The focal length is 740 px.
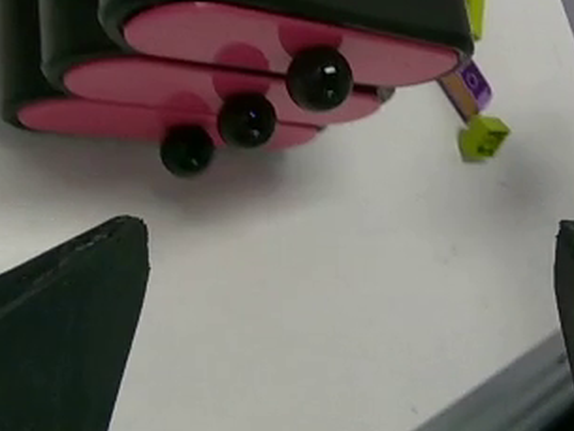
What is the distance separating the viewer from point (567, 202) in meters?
0.719

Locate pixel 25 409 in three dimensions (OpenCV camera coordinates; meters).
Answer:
(-0.035, 0.026, 0.107)

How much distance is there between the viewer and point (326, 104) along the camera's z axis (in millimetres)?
332

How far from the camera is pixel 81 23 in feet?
1.045

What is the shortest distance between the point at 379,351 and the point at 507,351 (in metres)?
0.147

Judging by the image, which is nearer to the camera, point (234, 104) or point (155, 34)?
point (155, 34)

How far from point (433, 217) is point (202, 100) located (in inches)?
10.76

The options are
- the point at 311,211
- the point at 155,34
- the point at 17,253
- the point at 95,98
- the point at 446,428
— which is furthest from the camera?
the point at 446,428

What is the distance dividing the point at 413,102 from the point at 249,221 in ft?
0.669

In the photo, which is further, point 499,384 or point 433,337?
point 499,384

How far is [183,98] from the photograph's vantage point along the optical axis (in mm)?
378

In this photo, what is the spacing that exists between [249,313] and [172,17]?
0.758 ft

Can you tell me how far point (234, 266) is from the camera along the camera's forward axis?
46.9 cm

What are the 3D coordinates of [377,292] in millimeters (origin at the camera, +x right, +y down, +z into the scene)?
(66, 55, 536)

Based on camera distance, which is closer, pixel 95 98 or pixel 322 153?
pixel 95 98

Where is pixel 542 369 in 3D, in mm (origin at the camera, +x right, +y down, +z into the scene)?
(226, 137, 643)

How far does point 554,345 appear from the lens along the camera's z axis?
2.126 ft

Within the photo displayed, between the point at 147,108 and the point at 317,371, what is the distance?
0.682 feet

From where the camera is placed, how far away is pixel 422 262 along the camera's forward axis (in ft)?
1.873

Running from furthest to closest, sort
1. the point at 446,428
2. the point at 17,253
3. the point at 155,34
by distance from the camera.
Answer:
1. the point at 446,428
2. the point at 17,253
3. the point at 155,34

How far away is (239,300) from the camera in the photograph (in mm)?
466

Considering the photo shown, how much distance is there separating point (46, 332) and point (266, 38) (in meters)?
0.223

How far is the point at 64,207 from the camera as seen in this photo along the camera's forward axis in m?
0.413
